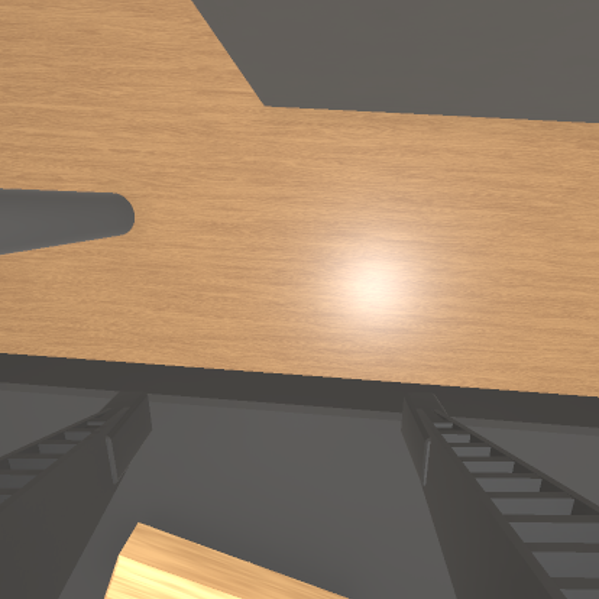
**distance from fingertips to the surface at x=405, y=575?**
9.0 centimetres

